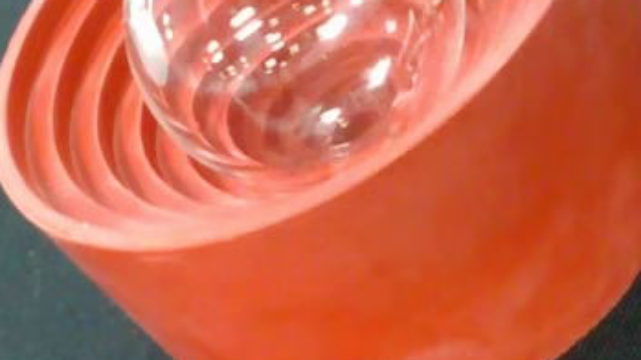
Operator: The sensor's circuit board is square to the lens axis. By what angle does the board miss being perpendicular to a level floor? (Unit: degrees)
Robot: 42°
